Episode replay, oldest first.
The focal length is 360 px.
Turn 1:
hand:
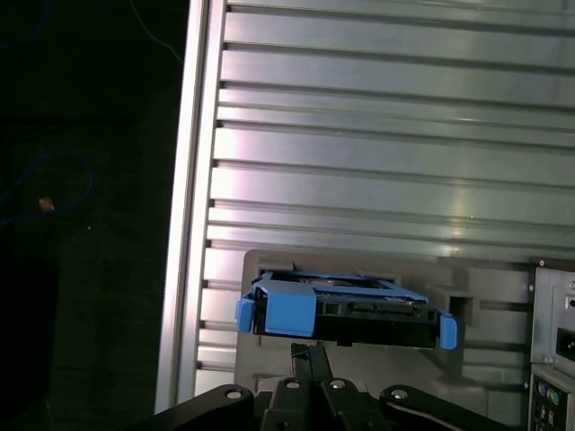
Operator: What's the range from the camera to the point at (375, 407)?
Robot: 10.6 centimeters
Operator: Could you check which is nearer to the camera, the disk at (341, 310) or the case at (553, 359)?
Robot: The disk
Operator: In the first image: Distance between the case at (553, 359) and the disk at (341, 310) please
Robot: 26.4 centimeters
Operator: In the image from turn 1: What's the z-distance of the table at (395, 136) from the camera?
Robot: 35.3 centimeters
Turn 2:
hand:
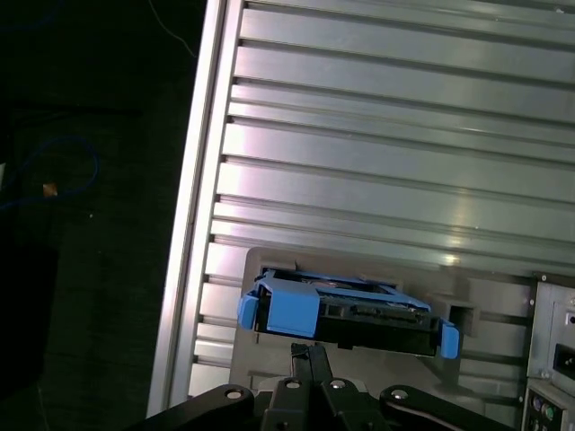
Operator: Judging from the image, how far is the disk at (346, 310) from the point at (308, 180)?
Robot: 18.0 centimeters
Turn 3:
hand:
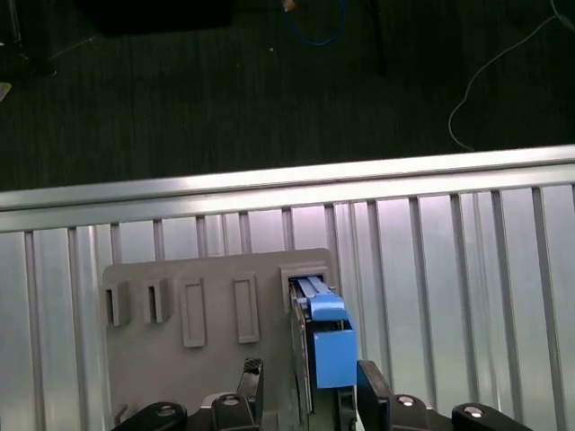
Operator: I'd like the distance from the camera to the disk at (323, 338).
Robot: 16.9 centimeters
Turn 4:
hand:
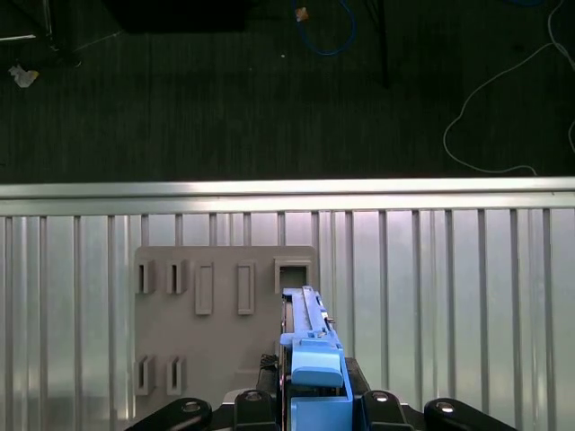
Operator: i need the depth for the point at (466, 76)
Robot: 126.6 centimeters
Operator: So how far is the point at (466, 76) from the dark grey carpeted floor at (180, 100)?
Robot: 102.5 centimeters
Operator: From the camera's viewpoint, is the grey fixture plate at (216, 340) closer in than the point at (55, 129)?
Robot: Yes
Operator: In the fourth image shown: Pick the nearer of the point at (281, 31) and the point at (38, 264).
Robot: The point at (38, 264)
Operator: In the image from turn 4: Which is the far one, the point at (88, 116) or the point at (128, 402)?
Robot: The point at (88, 116)
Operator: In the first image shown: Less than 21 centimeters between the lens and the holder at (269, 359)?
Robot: No
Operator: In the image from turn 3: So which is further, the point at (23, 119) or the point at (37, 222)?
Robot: The point at (23, 119)
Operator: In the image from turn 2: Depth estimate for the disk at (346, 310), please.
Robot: 19.3 centimeters
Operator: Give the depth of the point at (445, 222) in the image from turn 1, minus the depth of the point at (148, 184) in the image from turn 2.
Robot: -81.1 centimeters
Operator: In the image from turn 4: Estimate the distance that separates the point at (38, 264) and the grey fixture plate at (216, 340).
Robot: 22.5 centimeters
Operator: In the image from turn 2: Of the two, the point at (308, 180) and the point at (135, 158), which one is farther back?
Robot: The point at (135, 158)
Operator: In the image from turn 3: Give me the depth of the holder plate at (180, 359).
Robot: 31.4 centimeters
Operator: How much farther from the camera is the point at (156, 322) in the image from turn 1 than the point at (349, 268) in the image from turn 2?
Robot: 81.3 centimeters
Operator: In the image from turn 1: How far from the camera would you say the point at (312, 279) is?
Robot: 30.0 centimeters
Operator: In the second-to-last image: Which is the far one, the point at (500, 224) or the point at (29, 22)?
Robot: The point at (29, 22)
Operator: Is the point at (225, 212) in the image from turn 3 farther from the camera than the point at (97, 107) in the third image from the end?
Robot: No
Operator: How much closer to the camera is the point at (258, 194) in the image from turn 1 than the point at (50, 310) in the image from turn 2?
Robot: 79.0 centimeters
